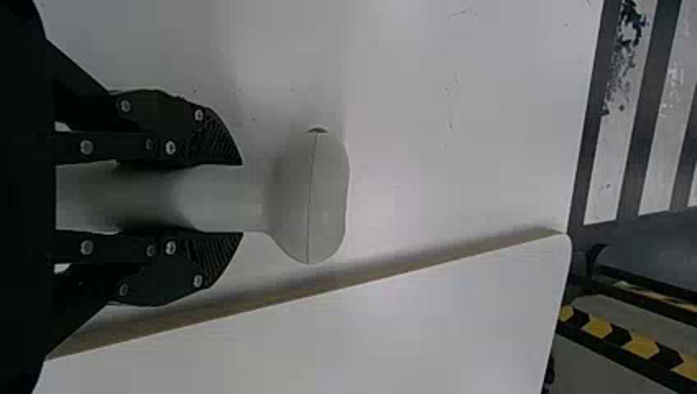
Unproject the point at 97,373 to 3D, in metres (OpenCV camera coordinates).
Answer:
(-0.126, 0.087, 0.173)

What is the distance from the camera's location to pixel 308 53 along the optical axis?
0.721ft

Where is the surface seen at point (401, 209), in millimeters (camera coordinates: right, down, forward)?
(38, 11, 282)

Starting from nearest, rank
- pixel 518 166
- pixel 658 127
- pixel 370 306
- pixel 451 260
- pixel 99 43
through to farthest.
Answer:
pixel 99 43 → pixel 370 306 → pixel 451 260 → pixel 518 166 → pixel 658 127

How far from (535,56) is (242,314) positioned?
0.338 metres

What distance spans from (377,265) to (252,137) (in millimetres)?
137

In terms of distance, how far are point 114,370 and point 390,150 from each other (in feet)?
0.690

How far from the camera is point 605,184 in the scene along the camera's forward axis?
2.073 meters

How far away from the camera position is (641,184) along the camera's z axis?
7.699 ft

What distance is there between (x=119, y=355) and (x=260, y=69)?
0.168 metres

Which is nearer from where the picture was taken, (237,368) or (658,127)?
(237,368)

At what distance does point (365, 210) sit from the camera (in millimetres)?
264

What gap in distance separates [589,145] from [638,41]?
690mm

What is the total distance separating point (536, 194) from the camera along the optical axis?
0.379 meters

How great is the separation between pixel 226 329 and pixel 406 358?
15.7cm

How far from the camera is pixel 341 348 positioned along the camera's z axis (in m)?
0.252

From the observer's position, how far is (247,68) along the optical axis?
20.2 centimetres

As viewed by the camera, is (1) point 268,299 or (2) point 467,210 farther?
(2) point 467,210

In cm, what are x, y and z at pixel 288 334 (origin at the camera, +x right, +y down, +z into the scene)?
(-4.2, 8.8, 22.7)

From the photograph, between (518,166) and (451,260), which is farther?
(518,166)

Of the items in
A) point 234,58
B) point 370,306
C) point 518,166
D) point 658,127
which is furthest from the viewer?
point 658,127

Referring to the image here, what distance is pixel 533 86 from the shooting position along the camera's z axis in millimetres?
345

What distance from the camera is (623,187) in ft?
7.270
